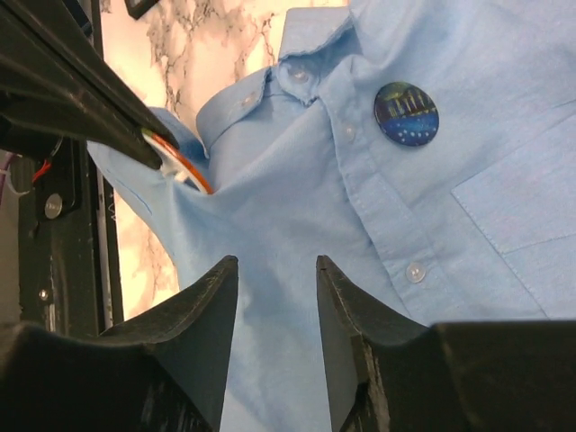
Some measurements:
(1) Let me check the distance from point (497, 34) to point (498, 305). Answer in cm. Number only.
Solution: 17.0
(2) Let me check the distance from point (42, 67) to point (189, 16). Answer in cm. Number only.
Solution: 30.4
(3) Let me check the distance from point (312, 298) to point (248, 35). Answer in cm. Number only.
Solution: 26.0
(4) Is the gap between the camera and point (312, 298) smaller than 8.9 cm?
Solution: no
